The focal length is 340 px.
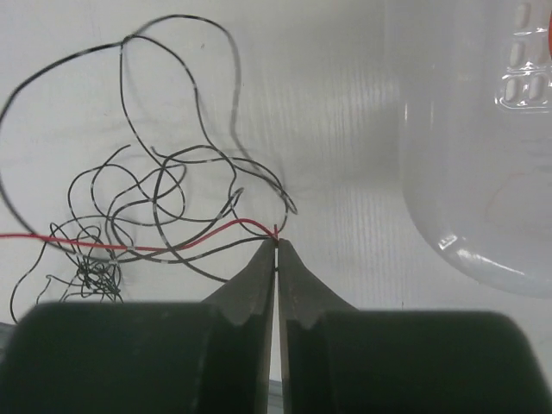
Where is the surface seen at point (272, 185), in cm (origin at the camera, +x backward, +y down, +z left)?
(-22.5, -1.7, 0.3)

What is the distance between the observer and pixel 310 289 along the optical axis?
0.089 m

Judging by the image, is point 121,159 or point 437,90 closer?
point 437,90

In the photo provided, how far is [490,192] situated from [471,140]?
0.031 metres

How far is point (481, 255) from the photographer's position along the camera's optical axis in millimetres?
193

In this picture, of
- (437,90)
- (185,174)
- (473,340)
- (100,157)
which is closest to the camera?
(473,340)

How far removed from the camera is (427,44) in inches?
6.72

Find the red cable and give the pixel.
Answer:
[155,249]

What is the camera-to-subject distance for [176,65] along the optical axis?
22.2 cm

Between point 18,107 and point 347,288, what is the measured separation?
307 mm

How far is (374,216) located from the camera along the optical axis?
0.681 ft

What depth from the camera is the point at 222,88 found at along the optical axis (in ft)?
0.709

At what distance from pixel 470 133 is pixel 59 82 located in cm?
29.0

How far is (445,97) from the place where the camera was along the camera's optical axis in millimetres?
175

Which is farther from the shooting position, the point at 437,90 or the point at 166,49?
the point at 166,49

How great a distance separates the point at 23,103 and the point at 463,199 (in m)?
0.341

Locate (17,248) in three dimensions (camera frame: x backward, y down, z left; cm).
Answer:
(-34.5, 3.9, 26.9)

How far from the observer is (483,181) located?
0.181 m
